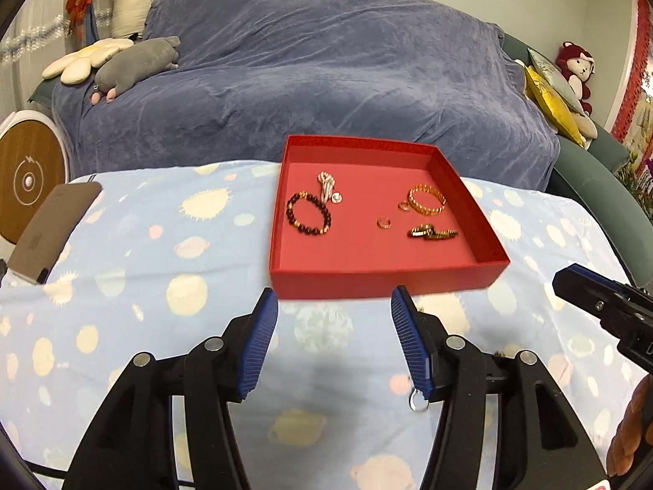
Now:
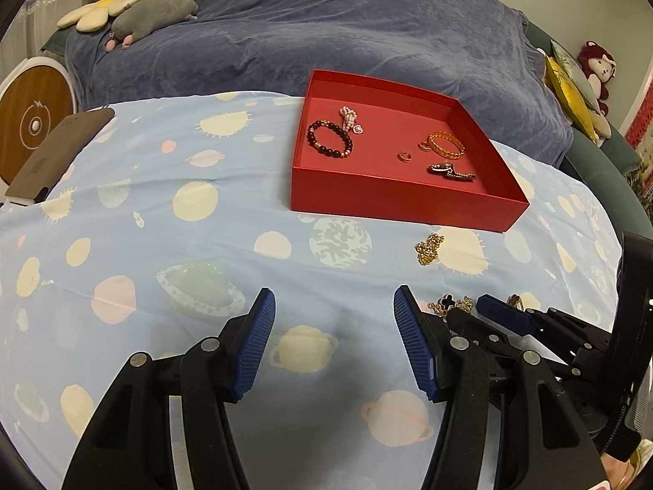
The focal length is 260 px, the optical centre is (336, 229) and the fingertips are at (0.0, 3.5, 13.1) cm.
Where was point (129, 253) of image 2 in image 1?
[134, 344]
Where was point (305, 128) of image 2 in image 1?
[284, 206]
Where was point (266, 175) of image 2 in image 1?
[250, 263]
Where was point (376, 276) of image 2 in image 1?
[358, 358]
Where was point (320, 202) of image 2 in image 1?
[302, 292]
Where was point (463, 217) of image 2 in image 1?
[443, 284]
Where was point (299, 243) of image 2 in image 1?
[285, 333]
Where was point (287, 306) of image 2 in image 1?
[279, 391]
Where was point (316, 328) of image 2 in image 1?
[306, 410]
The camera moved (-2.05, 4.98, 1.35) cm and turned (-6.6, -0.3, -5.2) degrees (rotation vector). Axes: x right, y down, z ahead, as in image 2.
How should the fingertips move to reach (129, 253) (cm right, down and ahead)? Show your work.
Match in image 1: (134, 344)
Lens distortion: too large to triangulate
Estimated depth ≈ 16.5 cm
Right of the camera ≈ -17.2 cm
Down from the camera ≈ 2.0 cm
From the fingertips = (right, down, depth) - fingertips = (-17.2, 2.0, 16.5) - (0.0, 3.5, 13.1) = (-17.2, -1.5, 3.4) cm
Would closing now pinch that exact spot? no
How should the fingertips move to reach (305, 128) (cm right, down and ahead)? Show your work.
Match in image 1: (284, 206)
Lens distortion: too large to triangulate
Estimated depth ≈ 29.1 cm
Right of the camera ≈ -3.6 cm
Down from the camera ≈ -12.0 cm
From the fingertips = (right, down, depth) - fingertips = (-3.6, -12.0, 29.1) - (0.0, 3.5, 13.1) = (-3.6, -15.5, 16.0) cm
Would closing now pinch that exact spot? no
